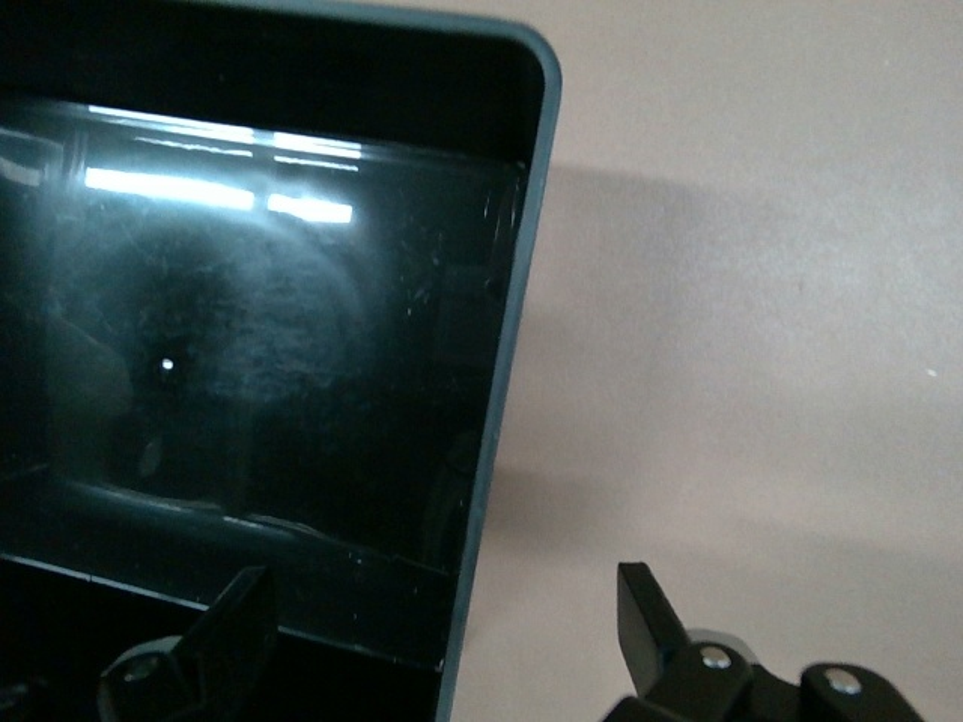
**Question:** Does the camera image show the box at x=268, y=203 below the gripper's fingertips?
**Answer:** No.

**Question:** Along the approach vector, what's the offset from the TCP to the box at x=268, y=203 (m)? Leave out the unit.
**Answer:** 0.092

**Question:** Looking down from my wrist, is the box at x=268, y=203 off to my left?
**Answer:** Yes.

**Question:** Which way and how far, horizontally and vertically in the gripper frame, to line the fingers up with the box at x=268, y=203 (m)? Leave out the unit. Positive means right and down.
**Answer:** [-0.078, -0.116]

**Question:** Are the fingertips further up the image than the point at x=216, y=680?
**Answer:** Yes.

